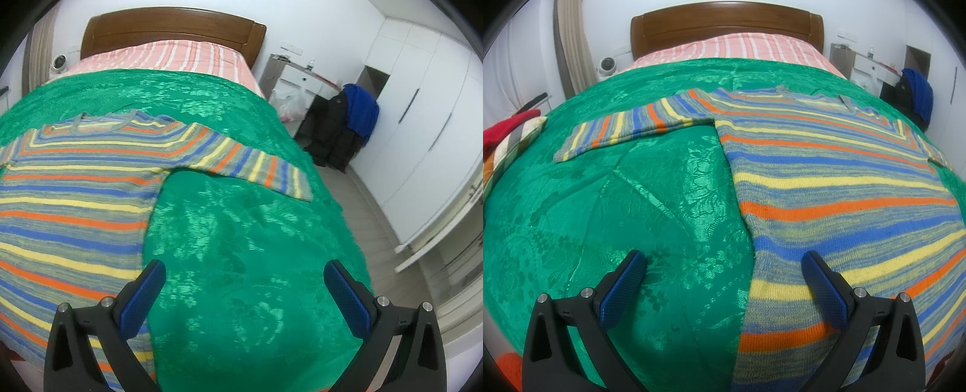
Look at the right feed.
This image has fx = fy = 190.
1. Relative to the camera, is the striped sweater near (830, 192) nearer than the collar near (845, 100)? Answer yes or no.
Yes
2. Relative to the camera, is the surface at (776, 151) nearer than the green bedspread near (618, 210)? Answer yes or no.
No
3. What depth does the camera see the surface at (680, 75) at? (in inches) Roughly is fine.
About 17in
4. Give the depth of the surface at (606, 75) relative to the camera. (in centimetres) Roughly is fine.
About 122cm
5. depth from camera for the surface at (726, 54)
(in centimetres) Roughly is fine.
About 95cm
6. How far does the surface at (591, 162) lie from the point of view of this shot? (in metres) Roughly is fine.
About 0.16m
